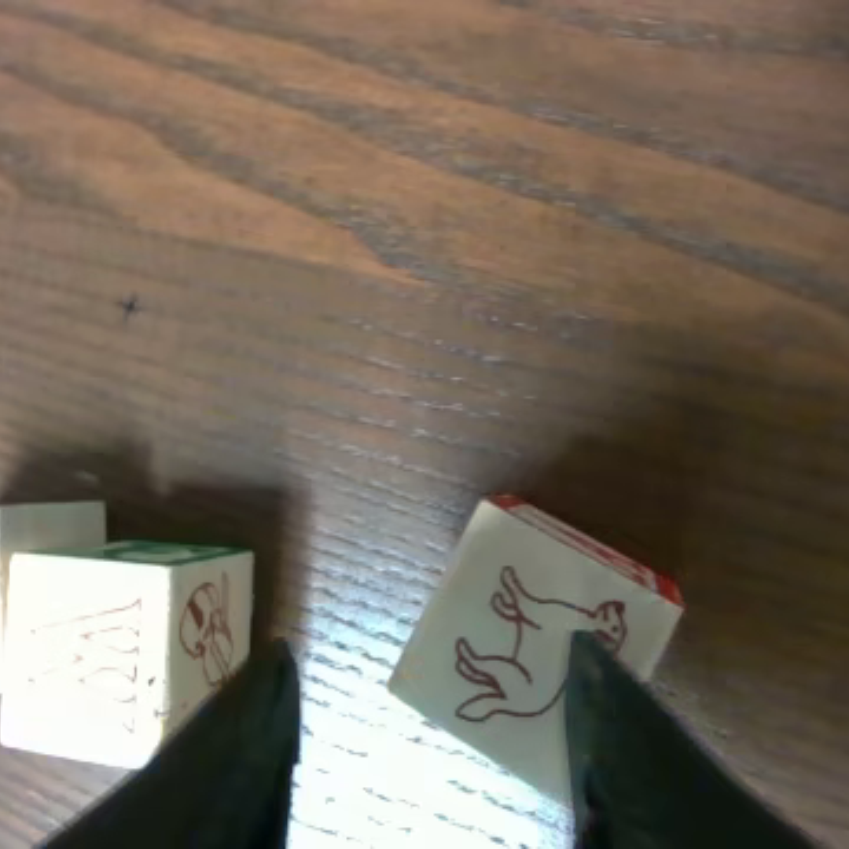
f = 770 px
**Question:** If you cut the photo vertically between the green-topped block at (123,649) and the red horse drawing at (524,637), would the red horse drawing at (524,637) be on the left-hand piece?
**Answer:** no

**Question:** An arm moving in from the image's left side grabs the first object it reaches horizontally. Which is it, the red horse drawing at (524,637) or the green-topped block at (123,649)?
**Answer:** the green-topped block

